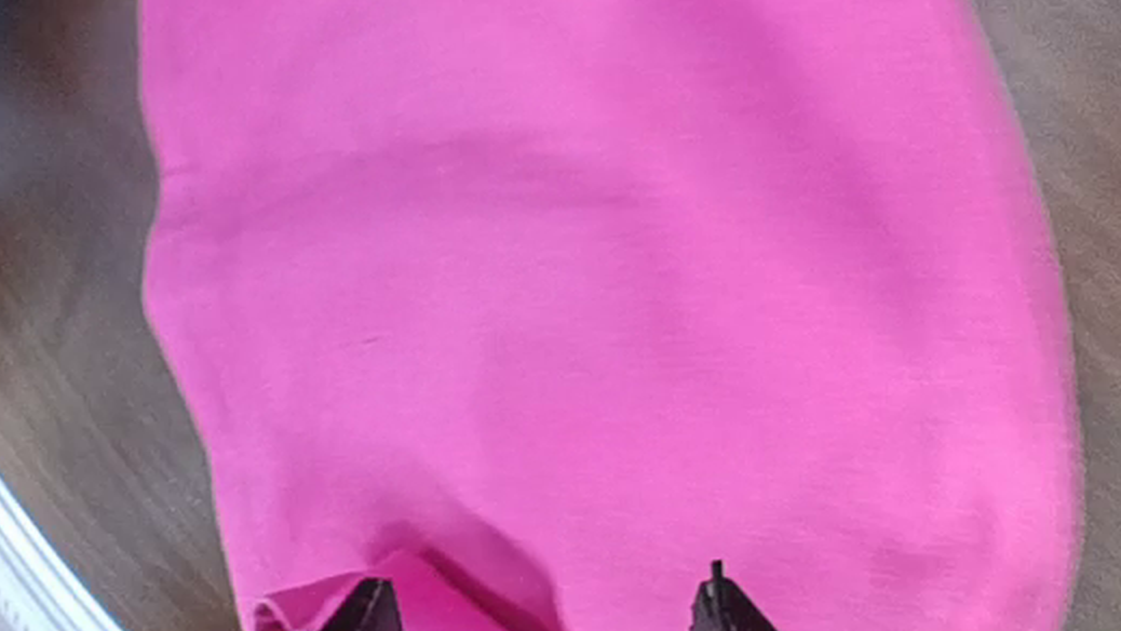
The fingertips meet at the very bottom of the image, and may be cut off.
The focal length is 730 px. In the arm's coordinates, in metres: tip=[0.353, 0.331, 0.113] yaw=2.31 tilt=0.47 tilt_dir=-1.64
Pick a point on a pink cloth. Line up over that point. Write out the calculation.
Pink cloth: at (588, 191)
Spot straight below the gripper: (665, 414)
Offset right in the picture ~ -0.020 m
Offset up in the picture ~ 0.056 m
Picture right, in the arm's axes = (cos(yaw), sin(yaw)) = (cos(2.31), sin(2.31)) = (-0.674, 0.739)
Picture up, in the arm's axes = (-sin(yaw), cos(yaw)) = (-0.739, -0.674)
Move = offset right * picture right + offset up * picture up = -0.020 * (-0.674, 0.739) + 0.056 * (-0.739, -0.674) = (-0.028, -0.053) m
Target = tip + move = (0.353, 0.331) + (-0.028, -0.053) = (0.325, 0.278) m
Distance to move = sqrt((-0.028)**2 + (-0.053)**2) = 0.060 m
Lined up already (within 0.02 m)? 0.060 >= 0.02, so no
